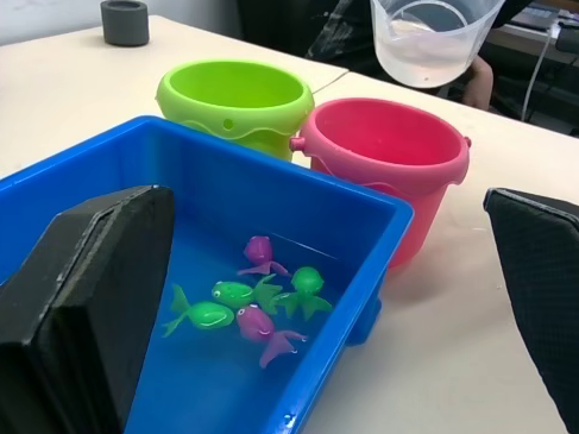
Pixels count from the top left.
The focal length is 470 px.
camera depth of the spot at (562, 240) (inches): 2.8
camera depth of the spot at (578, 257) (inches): 2.6
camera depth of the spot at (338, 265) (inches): 11.9
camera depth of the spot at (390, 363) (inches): 10.5
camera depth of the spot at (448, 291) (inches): 12.9
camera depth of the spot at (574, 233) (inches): 2.7
